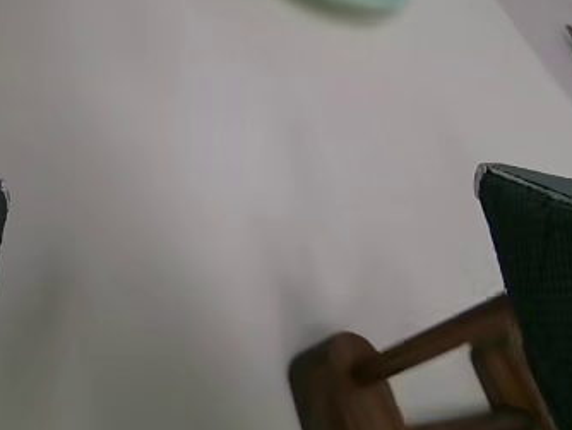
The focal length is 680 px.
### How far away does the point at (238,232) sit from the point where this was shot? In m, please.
0.226m.

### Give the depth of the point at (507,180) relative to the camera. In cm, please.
10.0cm.

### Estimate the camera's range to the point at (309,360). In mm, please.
210mm.

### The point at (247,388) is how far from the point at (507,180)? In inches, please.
4.8in.

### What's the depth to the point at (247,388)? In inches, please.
7.9in.

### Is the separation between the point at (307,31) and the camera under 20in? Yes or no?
Yes.

